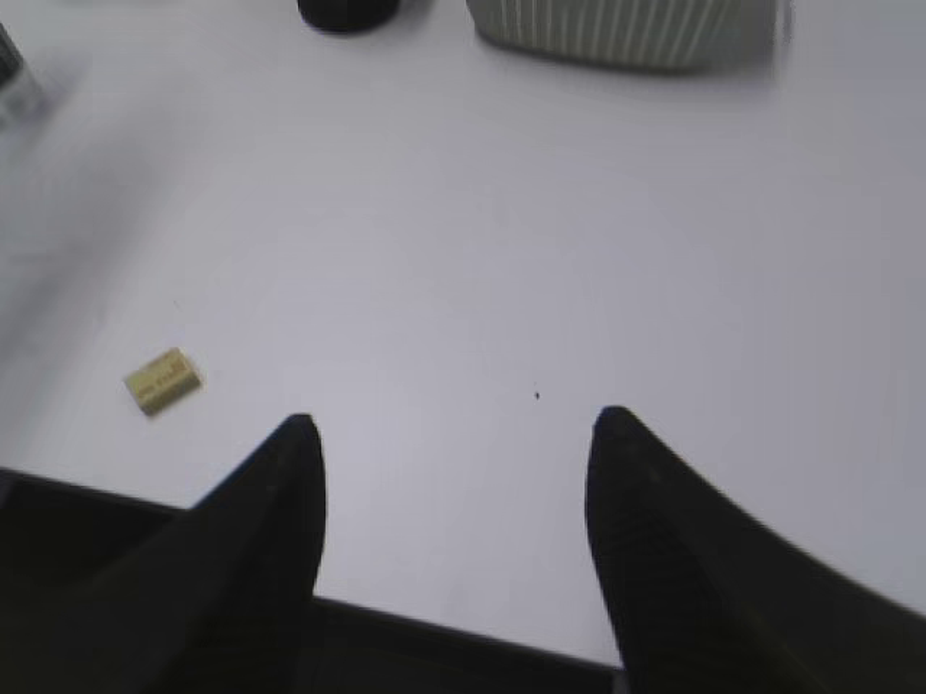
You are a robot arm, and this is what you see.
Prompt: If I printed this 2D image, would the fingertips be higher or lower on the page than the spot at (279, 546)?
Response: higher

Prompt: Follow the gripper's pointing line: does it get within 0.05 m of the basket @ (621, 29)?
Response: no

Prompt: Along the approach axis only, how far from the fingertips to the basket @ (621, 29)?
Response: 14.6 in

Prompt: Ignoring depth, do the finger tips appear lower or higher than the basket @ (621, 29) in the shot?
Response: lower

